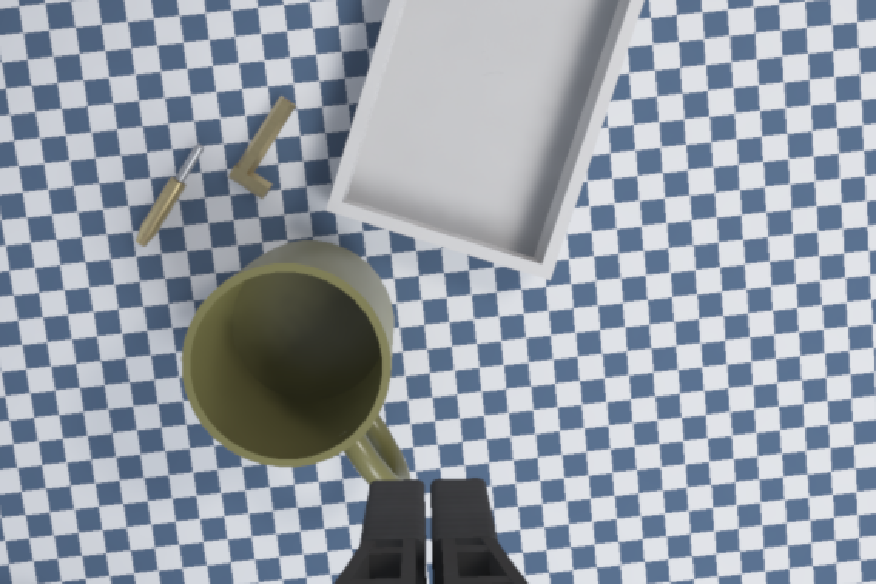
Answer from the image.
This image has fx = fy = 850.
finger-to-tray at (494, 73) gap ... 244 mm
finger-to-hex key gap ... 236 mm
finger-to-mug gap ... 228 mm
finger-to-plug gap ... 245 mm
finger-to-point at (147, 527) gap ... 275 mm
finger-to-point at (463, 181) gap ... 228 mm
the point at (734, 546) depth along approach from the gripper tips ... 230 mm
gripper line-up move for the point at (734, 546) ... right by 142 mm, down by 111 mm
